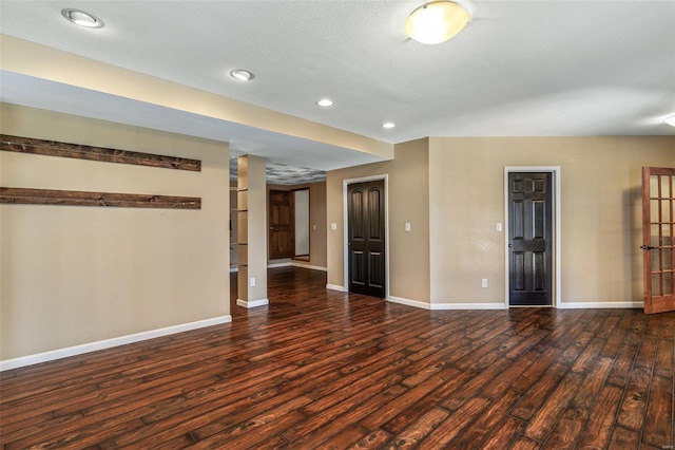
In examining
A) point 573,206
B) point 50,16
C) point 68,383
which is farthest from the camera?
point 573,206

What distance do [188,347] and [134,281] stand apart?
90cm

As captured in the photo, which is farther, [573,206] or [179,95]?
[573,206]

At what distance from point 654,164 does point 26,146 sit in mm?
7480

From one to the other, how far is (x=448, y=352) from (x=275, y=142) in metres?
3.06

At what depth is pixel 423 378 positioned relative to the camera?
2.64 m

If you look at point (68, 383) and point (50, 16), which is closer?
point (50, 16)

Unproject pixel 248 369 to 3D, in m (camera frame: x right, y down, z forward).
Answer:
(-0.77, 1.25, 2.83)

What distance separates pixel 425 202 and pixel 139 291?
151 inches

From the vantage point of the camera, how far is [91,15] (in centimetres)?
198

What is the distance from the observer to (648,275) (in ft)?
14.0

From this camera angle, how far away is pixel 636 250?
4652 millimetres

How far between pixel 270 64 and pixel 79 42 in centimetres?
131

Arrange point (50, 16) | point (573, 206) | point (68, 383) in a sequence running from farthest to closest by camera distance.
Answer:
point (573, 206), point (68, 383), point (50, 16)

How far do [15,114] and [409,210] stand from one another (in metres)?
4.59

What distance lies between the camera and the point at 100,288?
3248 millimetres

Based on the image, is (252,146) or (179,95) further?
(252,146)

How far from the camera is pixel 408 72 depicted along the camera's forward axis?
8.97 feet

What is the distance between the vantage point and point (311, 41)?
7.46 ft

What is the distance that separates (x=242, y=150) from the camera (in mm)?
4559

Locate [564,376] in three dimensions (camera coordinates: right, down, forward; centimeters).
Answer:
(186, 124, 267)

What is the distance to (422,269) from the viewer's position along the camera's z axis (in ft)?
16.2

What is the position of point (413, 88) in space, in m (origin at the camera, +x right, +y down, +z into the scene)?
(0.72, -1.28, 3.06)
